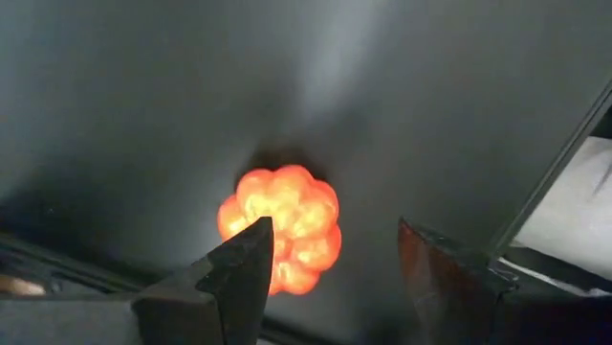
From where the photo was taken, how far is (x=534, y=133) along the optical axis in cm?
23.0

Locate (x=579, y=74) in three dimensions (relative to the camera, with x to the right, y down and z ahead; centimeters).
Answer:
(19.4, -7.2, 21.9)

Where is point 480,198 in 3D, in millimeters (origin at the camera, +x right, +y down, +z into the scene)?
(136, 19, 243)

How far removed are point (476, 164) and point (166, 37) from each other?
0.236 meters

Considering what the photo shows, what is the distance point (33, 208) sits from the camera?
22.4 cm

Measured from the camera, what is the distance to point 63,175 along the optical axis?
0.717ft

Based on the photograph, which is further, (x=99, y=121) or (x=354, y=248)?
(x=354, y=248)

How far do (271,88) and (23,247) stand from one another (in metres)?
0.219

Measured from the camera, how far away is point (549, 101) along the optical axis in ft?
0.732

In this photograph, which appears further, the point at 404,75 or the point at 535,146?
the point at 535,146

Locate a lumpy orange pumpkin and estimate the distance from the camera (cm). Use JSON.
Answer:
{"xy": [284, 228], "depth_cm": 17.7}

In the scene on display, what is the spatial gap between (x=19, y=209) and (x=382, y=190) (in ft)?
0.880

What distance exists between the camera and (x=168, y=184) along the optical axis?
225mm

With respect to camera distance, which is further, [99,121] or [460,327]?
[99,121]

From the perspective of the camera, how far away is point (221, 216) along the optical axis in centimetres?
18.9

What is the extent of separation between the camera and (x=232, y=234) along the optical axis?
0.598 feet

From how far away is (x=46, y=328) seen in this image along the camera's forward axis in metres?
0.035

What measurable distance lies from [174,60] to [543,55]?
25.2cm
